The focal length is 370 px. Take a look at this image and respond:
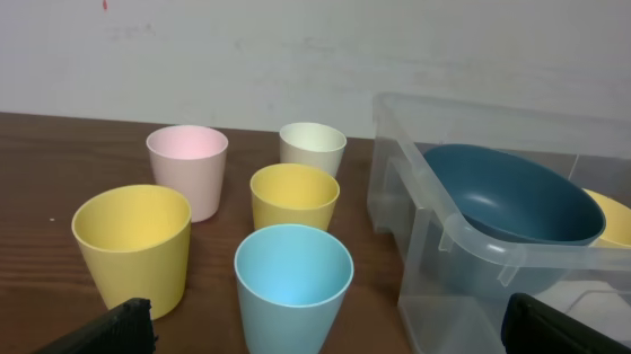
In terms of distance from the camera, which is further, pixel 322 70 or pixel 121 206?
pixel 322 70

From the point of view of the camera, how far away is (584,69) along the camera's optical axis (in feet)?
2.005

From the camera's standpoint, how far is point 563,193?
35.6 centimetres

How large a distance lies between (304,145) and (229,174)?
0.367 feet

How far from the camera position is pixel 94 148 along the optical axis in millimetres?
491

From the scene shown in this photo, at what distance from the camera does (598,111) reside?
0.654 metres

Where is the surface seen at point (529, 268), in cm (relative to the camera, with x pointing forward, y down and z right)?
(19.0, 4.9, 11.4)

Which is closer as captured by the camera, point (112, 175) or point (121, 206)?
point (121, 206)

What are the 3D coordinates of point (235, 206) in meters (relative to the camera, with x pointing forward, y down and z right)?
(0.419, 0.034, -0.091)

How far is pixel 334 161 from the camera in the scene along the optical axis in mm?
403

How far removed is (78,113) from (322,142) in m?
0.398

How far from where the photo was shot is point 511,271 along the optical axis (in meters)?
0.189

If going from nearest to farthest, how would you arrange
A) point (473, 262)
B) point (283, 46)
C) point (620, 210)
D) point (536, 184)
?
point (473, 262) < point (536, 184) < point (620, 210) < point (283, 46)

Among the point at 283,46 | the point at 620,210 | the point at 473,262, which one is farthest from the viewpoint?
the point at 283,46

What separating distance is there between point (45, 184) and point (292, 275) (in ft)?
1.043

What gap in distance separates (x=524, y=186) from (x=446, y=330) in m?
0.226

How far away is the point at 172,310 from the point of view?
28.8cm

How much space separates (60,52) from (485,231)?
0.588 metres

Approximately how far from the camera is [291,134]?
1.412ft

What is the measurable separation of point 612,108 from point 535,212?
17.44 inches

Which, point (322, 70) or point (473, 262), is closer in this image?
point (473, 262)

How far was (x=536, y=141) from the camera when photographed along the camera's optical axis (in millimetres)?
449

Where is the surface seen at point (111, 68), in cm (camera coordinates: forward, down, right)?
(53.8, -15.8, -29.7)
